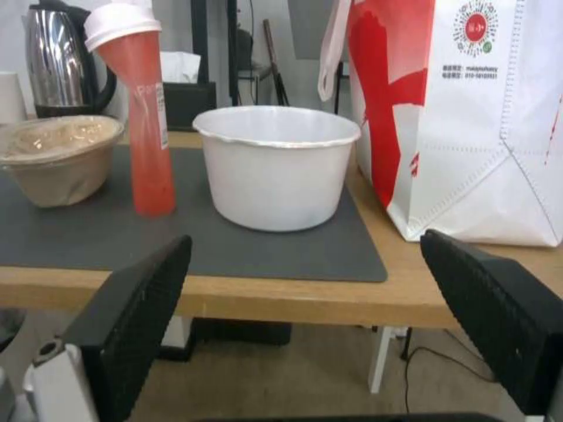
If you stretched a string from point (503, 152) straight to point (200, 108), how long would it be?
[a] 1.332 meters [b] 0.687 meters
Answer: b
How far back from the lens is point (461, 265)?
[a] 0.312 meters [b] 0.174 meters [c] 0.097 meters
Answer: c
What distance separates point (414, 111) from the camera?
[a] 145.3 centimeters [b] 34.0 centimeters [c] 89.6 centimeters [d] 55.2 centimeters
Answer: b
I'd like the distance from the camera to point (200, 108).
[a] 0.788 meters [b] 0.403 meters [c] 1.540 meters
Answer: a
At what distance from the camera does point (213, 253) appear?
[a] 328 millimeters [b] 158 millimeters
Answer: a
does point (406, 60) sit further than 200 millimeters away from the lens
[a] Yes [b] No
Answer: a
